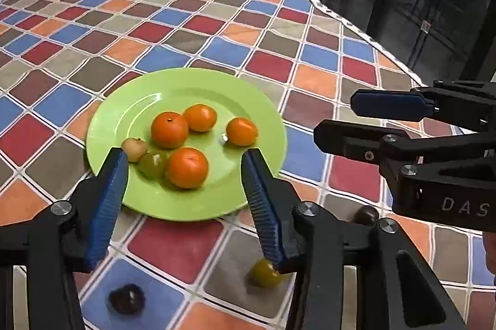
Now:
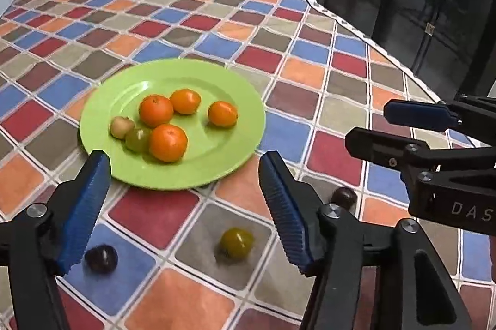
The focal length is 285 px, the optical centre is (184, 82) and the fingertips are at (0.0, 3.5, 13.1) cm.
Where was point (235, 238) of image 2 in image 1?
[266, 267]
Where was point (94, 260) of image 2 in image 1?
[120, 301]
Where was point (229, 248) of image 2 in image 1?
[260, 278]
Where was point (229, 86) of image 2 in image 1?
[243, 98]
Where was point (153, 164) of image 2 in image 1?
[171, 191]
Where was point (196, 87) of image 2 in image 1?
[209, 100]
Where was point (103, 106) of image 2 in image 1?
[109, 123]
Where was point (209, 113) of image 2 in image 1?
[227, 132]
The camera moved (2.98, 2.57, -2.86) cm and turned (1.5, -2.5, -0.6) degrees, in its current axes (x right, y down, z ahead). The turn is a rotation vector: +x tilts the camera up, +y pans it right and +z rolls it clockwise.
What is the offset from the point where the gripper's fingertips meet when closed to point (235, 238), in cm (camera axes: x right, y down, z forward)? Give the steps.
In image 1: (266, 267)
Lens distortion: too large to triangulate
Depth by eye: about 20.1 cm
Right of the camera: about 4.1 cm
Down from the camera: about 12.4 cm
From the fingertips = (right, down, depth) - fingertips = (4.1, 12.4, 20.1) - (0.0, 3.5, 13.1) = (4.1, 8.9, 7.0) cm
Between the fingers? no
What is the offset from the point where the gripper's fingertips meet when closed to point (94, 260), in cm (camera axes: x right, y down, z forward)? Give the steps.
In image 1: (120, 301)
Lens distortion: too large to triangulate
Depth by eye: about 18.8 cm
Right of the camera: about -7.2 cm
Down from the camera: about 14.3 cm
From the fingertips = (right, down, depth) - fingertips = (-7.2, 14.3, 18.8) - (0.0, 3.5, 13.1) = (-7.2, 10.8, 5.7) cm
Between the fingers? no
